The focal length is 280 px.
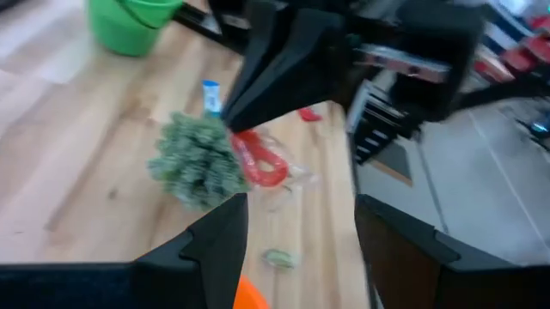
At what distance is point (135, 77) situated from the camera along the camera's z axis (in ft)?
1.687

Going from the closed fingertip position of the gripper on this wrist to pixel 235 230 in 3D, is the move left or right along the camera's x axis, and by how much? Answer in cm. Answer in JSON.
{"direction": "left", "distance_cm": 2.2}

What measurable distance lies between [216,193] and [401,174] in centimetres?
246.6

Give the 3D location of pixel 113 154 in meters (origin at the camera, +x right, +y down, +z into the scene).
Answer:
(-0.245, -0.004, 0.413)

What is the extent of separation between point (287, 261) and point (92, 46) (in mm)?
517

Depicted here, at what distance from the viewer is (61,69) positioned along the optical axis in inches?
17.70

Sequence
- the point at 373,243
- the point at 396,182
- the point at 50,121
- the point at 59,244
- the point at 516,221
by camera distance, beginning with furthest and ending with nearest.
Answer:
1. the point at 516,221
2. the point at 396,182
3. the point at 50,121
4. the point at 59,244
5. the point at 373,243

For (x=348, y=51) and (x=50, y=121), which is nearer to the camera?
(x=348, y=51)

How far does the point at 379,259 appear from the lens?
0.086m

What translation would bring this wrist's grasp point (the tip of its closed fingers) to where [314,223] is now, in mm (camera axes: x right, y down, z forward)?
(61, 107, 418)

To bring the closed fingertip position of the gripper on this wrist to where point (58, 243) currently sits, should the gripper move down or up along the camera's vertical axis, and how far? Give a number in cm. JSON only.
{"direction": "down", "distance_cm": 8.1}

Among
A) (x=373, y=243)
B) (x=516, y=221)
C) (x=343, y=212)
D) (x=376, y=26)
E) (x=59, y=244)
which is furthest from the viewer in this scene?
(x=516, y=221)

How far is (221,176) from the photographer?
344 mm

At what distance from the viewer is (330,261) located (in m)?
0.496

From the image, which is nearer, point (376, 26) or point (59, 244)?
point (376, 26)

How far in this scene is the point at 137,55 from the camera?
0.545 m

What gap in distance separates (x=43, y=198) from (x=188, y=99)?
289 millimetres

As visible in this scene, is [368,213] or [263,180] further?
[263,180]

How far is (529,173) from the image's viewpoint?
9.709 ft

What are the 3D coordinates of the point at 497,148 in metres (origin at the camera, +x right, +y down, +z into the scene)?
(2.648, -0.112, 3.319)

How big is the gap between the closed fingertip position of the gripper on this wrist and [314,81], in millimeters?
88

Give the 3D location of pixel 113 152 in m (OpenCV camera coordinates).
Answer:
(-0.246, -0.007, 0.416)

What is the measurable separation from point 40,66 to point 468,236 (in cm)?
308.1

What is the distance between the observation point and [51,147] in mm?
377

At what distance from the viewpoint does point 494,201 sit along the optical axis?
310.7 centimetres

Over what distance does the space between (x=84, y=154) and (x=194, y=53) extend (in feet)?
1.147

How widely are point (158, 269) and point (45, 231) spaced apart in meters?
0.385
